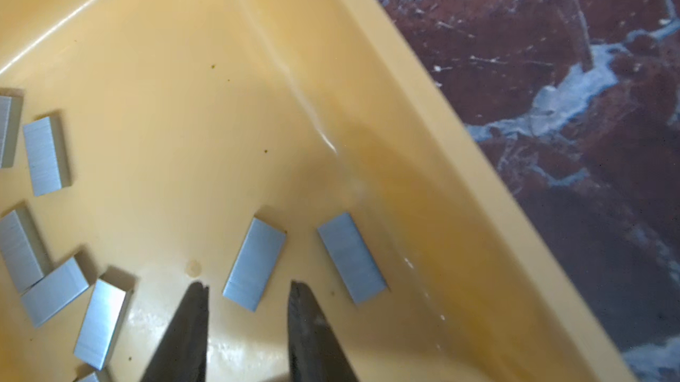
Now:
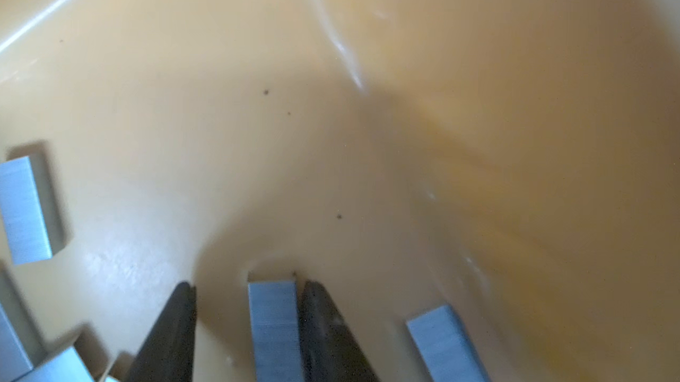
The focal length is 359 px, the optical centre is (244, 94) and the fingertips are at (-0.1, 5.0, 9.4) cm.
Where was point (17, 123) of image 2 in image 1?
[42, 98]
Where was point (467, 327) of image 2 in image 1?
[361, 229]
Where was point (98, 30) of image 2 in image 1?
[99, 32]
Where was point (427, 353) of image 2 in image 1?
[332, 250]
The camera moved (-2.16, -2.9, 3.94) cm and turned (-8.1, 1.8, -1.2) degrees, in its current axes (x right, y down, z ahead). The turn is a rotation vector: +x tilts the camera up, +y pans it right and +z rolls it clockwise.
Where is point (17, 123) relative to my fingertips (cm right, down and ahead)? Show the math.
Same point in image 1: (42, 98)
Lens distortion: small
With the camera's turn undone = (42, 98) rotated by (8.1, -1.8, 1.2) degrees = (25, 42)
Shift in y = 42 − 123 = -81 px
Pixels from centre = 42 − 94 = -52 px
Depth = (focal length × move down − pixels from centre × move ahead) ÷ shift = (359 × (-2.9) − (-52) × 3.94) ÷ (-81) = (-1041.1 − (-204.88)) ÷ (-81) = -836.22 ÷ (-81) = 10.3 cm
Right of the camera = (x − centre x) × depth ÷ focal length = (17 − 244) × 10.3 ÷ 359 = -6.5 cm
Down from the camera = (y − centre y) × depth ÷ focal length = (123 − 94) × 10.3 ÷ 359 = 0.8 cm
Offset = (right, down, depth) − fingertips = (-6.5, 0.8, 10.3) − (-0.1, 5.0, 9.4) = (-6.4, -4.2, 0.9) cm
Between the fingers? no
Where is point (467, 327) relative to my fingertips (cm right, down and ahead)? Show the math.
Same point in image 1: (361, 229)
Lens distortion: small
With the camera's turn undone = (361, 229) rotated by (8.1, -1.8, 1.2) degrees = (342, 175)
Shift in y = 175 − 327 = -152 px
Pixels from centre = 175 − 94 = 81 px
Depth = (focal length × move down − pixels from centre × move ahead) ÷ shift = (359 × (-2.9) − 81 × 3.94) ÷ (-152) = (-1041.1 − 319.14) ÷ (-152) = -1360.24 ÷ (-152) = 8.9 cm
Right of the camera ≈ 5.6 cm
Down from the camera ≈ 5.4 cm
Offset = (right, down, depth) − fingertips = (5.6, 5.4, 8.9) − (-0.1, 5.0, 9.4) = (5.7, 0.4, -0.5) cm
Between the fingers? no
